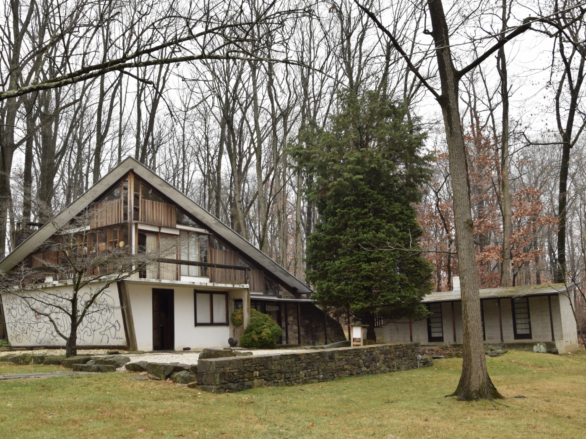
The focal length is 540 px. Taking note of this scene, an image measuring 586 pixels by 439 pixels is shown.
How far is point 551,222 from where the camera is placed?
2728 cm

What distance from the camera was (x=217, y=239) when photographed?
21606mm

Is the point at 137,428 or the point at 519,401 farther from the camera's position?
the point at 519,401

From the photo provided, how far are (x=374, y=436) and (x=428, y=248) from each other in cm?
2459

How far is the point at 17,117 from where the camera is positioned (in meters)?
25.0

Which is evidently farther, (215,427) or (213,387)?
(213,387)

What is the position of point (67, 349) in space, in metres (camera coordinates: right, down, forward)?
(-6.10, 3.52, 14.26)

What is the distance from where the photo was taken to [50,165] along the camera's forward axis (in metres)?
26.5

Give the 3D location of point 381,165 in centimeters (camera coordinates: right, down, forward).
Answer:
(316, -192, 1933)

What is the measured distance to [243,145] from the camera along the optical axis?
30.6m

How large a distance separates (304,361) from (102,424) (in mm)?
6440

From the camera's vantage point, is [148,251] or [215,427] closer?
[215,427]

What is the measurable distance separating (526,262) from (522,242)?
8.61 metres

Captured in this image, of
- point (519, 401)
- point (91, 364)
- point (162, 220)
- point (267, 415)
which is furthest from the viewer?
point (162, 220)

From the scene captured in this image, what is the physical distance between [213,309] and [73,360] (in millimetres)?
7751

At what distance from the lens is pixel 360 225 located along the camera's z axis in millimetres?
19160

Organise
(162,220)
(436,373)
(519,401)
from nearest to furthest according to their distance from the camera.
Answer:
1. (519,401)
2. (436,373)
3. (162,220)

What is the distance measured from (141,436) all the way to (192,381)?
4.20 m

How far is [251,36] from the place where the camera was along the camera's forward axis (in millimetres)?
8018

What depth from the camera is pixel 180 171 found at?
36.2 meters

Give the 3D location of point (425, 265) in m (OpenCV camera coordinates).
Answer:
(4.69, 1.65, 19.39)

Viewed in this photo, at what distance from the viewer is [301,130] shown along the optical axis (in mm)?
24598

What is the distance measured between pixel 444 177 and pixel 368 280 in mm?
14956
